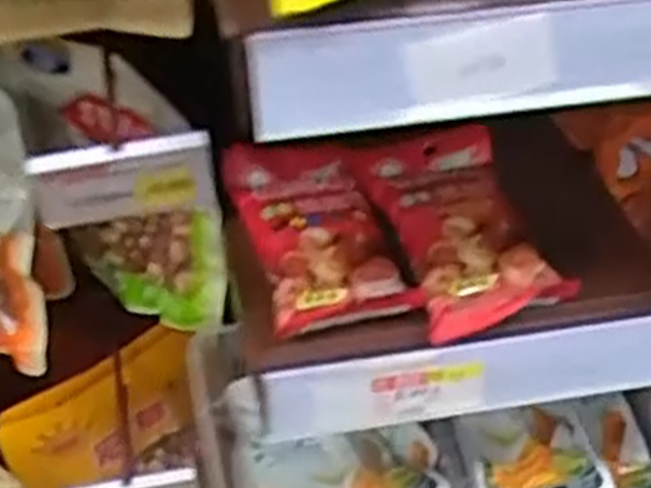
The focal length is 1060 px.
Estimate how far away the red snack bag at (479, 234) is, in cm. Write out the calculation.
Edge pixels: (419, 133), (504, 321)
Actual size ≈ 12.4 cm
Apparent size = √((504 - 419)² + (321 - 133)²) = 206 px
Distance = focal length · actual size / apparent size = 1060 · 12.4 / 206 = 63.8 cm
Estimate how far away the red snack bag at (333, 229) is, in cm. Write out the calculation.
Edge pixels: (288, 146), (350, 323)
Actual size ≈ 11.2 cm
Apparent size = √((350 - 288)² + (323 - 146)²) = 188 px
Distance = focal length · actual size / apparent size = 1060 · 11.2 / 188 = 63.1 cm
